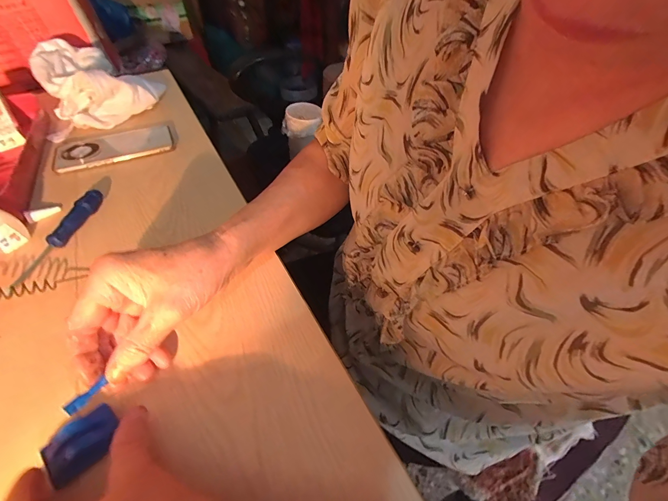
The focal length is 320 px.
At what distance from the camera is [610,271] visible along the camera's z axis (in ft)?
0.478

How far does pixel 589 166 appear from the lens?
6.02 inches

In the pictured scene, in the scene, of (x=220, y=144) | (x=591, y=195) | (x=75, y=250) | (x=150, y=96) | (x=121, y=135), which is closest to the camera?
(x=591, y=195)

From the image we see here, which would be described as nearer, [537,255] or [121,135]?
[537,255]

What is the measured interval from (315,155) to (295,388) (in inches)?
9.94

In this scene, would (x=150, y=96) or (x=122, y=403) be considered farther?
(x=150, y=96)

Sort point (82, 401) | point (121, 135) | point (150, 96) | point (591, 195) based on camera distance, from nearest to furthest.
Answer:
point (591, 195)
point (82, 401)
point (121, 135)
point (150, 96)

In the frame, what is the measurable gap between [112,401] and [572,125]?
1.141 feet

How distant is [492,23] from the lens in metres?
0.176

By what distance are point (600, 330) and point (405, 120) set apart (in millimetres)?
181

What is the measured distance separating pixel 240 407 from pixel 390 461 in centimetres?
12.0

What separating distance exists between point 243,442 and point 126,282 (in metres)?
0.142

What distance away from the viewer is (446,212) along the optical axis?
0.224 meters

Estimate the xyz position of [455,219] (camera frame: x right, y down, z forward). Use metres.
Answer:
(0.082, -0.021, 0.214)

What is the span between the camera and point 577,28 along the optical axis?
0.149 metres

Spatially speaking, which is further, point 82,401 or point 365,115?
point 365,115

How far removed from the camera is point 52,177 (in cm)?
44.1

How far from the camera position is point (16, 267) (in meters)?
0.333

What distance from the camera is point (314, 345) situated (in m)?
0.289

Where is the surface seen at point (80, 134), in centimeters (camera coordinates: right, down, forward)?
(-41.8, -19.1, 52.2)

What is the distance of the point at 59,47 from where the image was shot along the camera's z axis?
1.993 ft

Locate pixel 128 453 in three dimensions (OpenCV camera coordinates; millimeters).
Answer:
(-130, 128, 200)

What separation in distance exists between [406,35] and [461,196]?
5.25 inches
